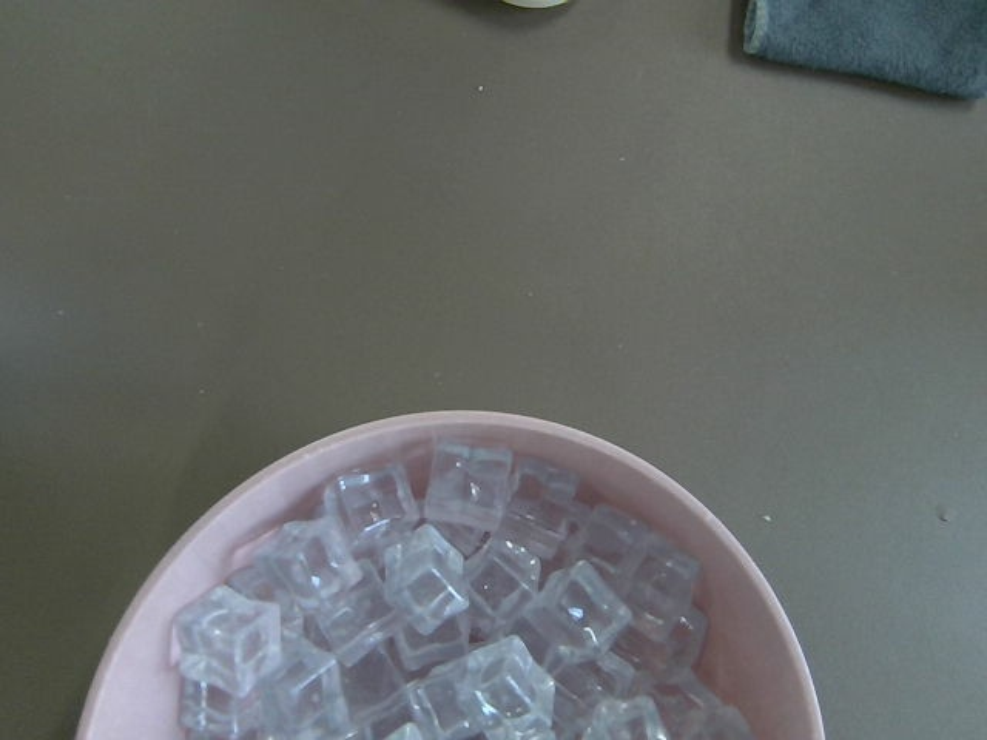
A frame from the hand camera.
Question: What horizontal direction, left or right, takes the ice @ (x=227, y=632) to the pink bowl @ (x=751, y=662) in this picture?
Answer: right

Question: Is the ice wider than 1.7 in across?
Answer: no

